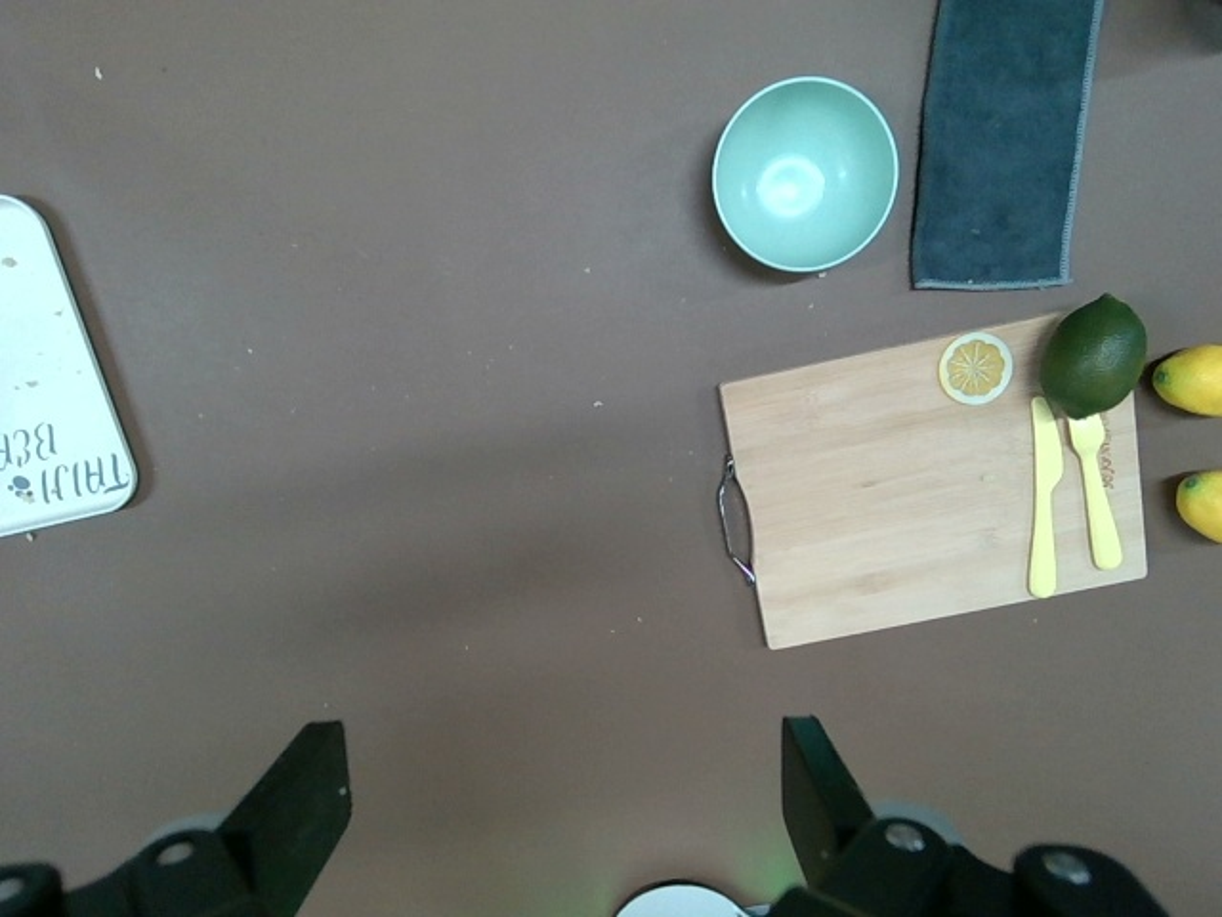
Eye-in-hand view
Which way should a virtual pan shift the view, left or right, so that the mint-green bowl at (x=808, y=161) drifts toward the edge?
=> left
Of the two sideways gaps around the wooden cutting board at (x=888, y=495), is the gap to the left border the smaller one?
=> no
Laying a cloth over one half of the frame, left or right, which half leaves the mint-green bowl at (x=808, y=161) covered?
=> right
